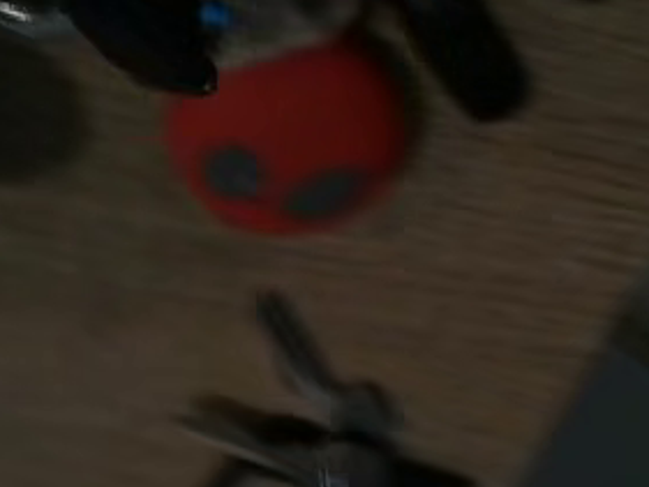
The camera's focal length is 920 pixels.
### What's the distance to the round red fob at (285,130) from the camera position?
146 millimeters

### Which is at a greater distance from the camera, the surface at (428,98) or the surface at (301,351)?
The surface at (301,351)

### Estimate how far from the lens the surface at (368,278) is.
191 millimeters

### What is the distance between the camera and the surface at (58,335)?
198 millimeters

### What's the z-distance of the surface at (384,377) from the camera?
211 millimeters

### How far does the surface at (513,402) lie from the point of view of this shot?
220 millimeters

